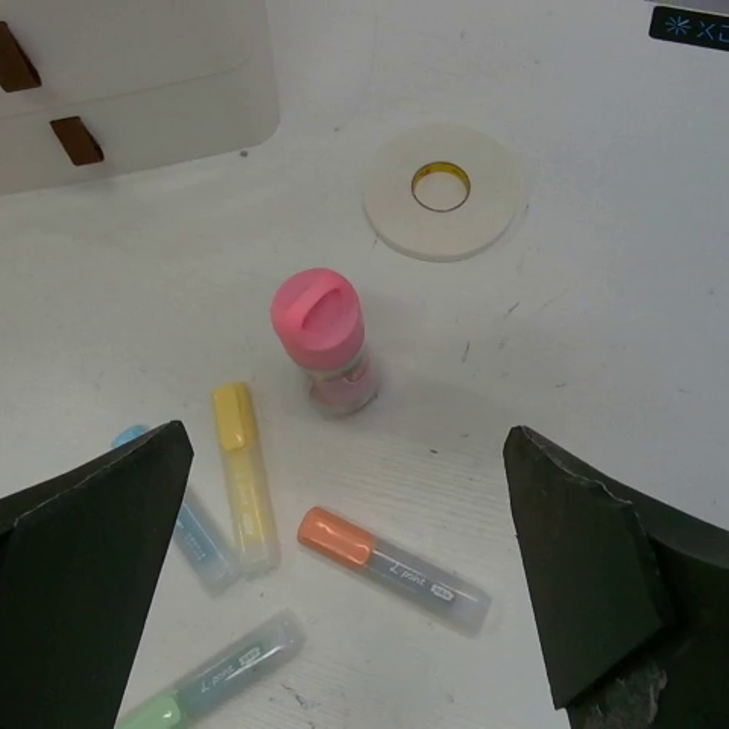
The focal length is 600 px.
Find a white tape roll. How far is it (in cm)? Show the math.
Pixel: (433, 234)
Edge pixels: (370, 168), (512, 216)
Size in the image = √((512 - 370)² + (216 - 168)²) = 150 px
True size ≈ 10.8 cm
Distance from the camera = focal length × true size / size in the image = 600 × 10.8 / 150 = 43.2 cm
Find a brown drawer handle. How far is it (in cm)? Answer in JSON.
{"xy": [11, 67], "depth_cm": 34.0}
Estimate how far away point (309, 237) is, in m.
0.426
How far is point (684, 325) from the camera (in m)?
0.385
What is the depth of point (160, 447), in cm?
13.2
